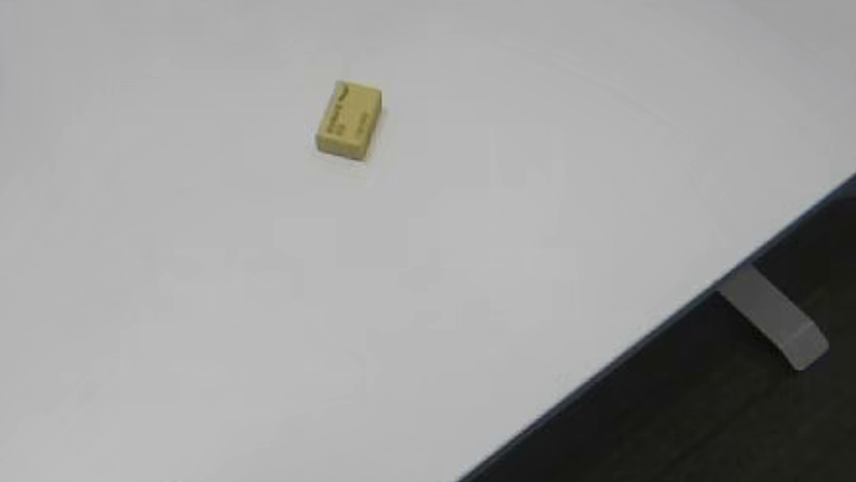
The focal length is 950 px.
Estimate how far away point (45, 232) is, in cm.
38.2
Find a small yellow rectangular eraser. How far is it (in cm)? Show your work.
Location: (355, 105)
Edge pixels: (337, 155), (362, 86)
Span in pixels = sqrt((362 - 337)^2 + (155 - 86)^2) = 73 px
Physical span: about 3.3 cm
Distance = focal length * physical span / span in pixels = 950 * 3.3 / 73 = 42.9 cm
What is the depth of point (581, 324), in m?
0.368
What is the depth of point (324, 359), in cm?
35.8
